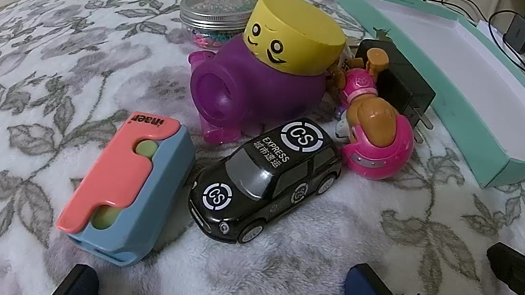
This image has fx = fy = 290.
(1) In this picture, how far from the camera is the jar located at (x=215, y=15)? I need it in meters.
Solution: 0.179
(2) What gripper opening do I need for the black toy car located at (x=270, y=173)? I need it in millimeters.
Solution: 32
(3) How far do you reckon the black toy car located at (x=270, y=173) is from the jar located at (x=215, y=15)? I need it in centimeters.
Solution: 13.8
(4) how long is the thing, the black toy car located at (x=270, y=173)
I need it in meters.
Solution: 0.064
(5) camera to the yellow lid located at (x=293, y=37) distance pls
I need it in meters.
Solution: 0.103
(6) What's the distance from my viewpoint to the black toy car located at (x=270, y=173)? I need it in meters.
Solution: 0.105
